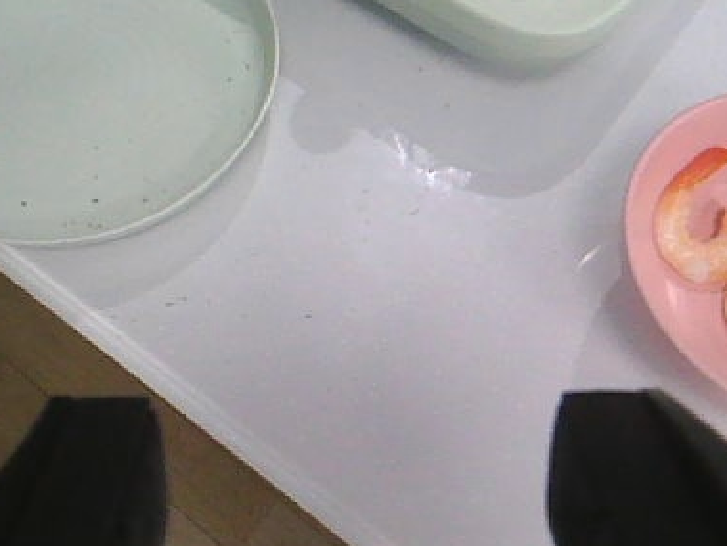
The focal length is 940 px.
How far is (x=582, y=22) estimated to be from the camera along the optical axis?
1.239ft

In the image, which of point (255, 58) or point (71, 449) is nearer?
point (71, 449)

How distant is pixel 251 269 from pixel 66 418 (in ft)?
0.932

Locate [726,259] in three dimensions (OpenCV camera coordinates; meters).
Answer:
(0.145, -0.006, 0.384)

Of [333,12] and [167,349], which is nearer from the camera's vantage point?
[167,349]

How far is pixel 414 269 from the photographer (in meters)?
0.395

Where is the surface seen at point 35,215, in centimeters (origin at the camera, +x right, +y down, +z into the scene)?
(-13.7, -2.4, 39.0)

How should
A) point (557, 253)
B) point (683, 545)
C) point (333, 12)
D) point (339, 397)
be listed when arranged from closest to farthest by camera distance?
point (683, 545) < point (339, 397) < point (557, 253) < point (333, 12)

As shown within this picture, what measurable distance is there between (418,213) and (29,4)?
21.0 centimetres

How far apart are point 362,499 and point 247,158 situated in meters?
0.153

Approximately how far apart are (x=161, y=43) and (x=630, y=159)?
8.66 inches

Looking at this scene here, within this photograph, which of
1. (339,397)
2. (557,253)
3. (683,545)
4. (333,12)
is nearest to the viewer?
(683,545)

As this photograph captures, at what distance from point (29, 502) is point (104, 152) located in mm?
331

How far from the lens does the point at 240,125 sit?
1.343ft

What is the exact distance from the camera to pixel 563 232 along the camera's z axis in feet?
1.331

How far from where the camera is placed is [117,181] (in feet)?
1.308

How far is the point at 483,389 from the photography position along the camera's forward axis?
0.376m

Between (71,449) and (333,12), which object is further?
(333,12)

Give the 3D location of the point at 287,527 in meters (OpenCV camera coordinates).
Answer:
(-0.087, 0.290, 1.102)

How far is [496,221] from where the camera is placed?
40.6 cm

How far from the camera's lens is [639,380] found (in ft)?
1.254

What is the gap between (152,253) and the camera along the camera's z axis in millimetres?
389

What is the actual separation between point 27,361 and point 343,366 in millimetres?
946
